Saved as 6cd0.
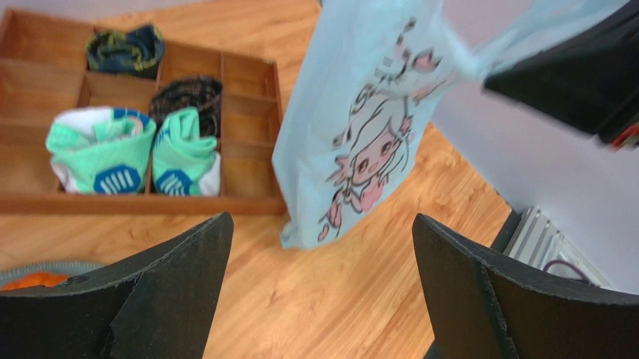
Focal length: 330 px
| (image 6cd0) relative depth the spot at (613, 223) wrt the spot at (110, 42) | 20.3 cm |
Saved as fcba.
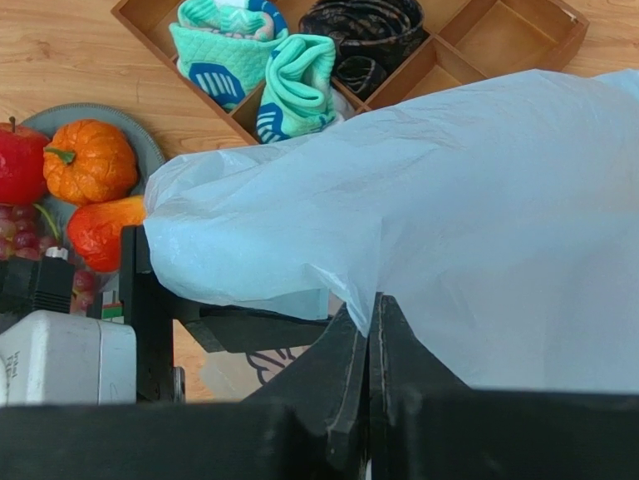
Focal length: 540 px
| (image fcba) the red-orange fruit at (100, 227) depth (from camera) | 46.6 cm |
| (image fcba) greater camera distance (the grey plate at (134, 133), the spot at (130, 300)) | The grey plate at (134, 133) |
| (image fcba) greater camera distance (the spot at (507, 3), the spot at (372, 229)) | The spot at (507, 3) |
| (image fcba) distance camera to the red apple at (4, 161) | 49.1 cm |
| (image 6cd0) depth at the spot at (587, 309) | 5.1 cm |
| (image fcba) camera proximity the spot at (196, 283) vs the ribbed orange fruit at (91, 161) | The spot at (196, 283) |
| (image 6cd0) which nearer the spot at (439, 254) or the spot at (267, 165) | The spot at (439, 254) |
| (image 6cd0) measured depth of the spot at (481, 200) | 65.9 cm |
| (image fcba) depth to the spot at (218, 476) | 3.2 cm |
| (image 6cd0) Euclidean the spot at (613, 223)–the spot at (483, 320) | 76.6 cm |
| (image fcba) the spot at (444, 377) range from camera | 8.7 cm |
